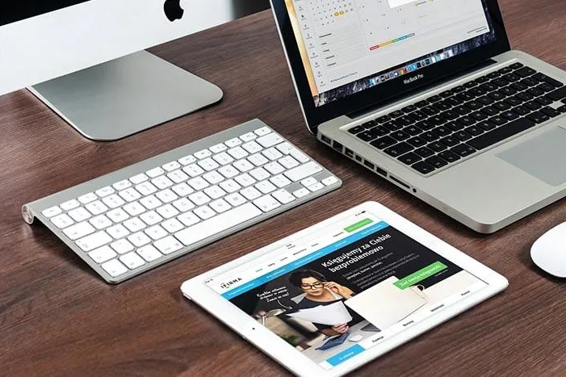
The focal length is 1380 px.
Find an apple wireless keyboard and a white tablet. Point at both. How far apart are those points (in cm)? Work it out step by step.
Apple wireless keyboard: at (182, 199), depth ≈ 135.4 cm
White tablet: at (344, 291), depth ≈ 124.0 cm
Offset across the image ≈ 17.1 cm
Depth offset = 135.4 − 124.0 = 11.4 cm
Distance = √(offset across the image² + depth offset²) = √(17.1² + 11.4²) = 20.6 cm
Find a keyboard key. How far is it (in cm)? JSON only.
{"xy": [218, 224], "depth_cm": 132.7}
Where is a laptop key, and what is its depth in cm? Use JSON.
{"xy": [501, 133], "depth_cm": 144.5}
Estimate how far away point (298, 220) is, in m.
1.352
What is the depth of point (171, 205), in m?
1.346
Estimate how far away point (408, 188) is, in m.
1.373
